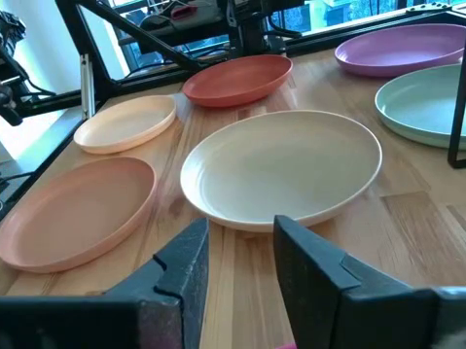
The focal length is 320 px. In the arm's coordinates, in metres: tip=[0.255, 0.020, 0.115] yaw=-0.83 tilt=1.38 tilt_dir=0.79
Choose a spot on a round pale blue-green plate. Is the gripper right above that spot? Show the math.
Round pale blue-green plate: at (415, 98)
Spot straight below the gripper: below the image
Error right in the image ~ 0.231 m
Error up in the image ~ 0.312 m
Image right, in the arm's axes = (cos(yaw), sin(yaw)) = (cos(-0.83), sin(-0.83)) = (0.675, -0.738)
Image up, in the arm's axes = (-sin(yaw), cos(yaw)) = (0.738, 0.675)
Move = error right * image right + error up * image up = 0.231 * (0.675, -0.738) + 0.312 * (0.738, 0.675) = (0.386, 0.040) m
Goal = tip + move = (0.255, 0.020) + (0.386, 0.040) = (0.641, 0.060) m
Length of the move = sqrt(0.386**2 + 0.040**2) = 0.388 m
Lined up (within 0.02 m)? 0.388 >= 0.02, so no
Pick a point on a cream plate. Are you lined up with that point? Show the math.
Cream plate: at (288, 163)
Spot straight below the gripper: below the image
Error right in the image ~ 0.049 m
Error up in the image ~ 0.230 m
Image right, in the arm's axes = (cos(yaw), sin(yaw)) = (cos(-0.83), sin(-0.83)) = (0.675, -0.738)
Image up, in the arm's axes = (-sin(yaw), cos(yaw)) = (0.738, 0.675)
Move = error right * image right + error up * image up = 0.049 * (0.675, -0.738) + 0.230 * (0.738, 0.675) = (0.203, 0.119) m
Goal = tip + move = (0.255, 0.020) + (0.203, 0.119) = (0.458, 0.139) m
Length of the move = sqrt(0.203**2 + 0.119**2) = 0.235 m
Lined up (within 0.02 m)? 0.235 >= 0.02, so no
